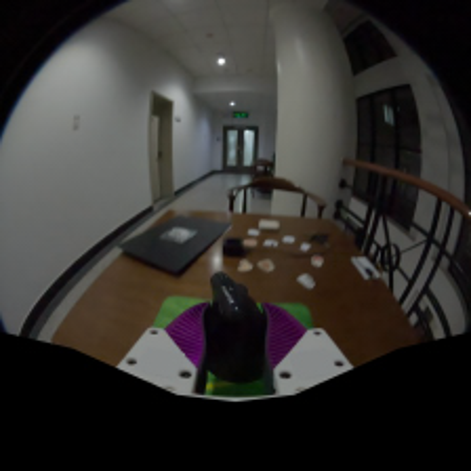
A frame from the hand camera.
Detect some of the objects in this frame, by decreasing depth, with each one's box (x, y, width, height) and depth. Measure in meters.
wooden chair: [227, 177, 99, 42]; 1.349 m
small beige object: [259, 219, 21, 12]; 0.612 m
small beige object: [242, 238, 17, 10]; 0.518 m
black laptop: [120, 217, 111, 58]; 0.465 m
small beige object: [257, 259, 18, 14]; 0.427 m
small beige object: [238, 259, 14, 14]; 0.419 m
white card: [296, 273, 19, 17]; 0.371 m
green mat: [153, 296, 160, 101]; 0.288 m

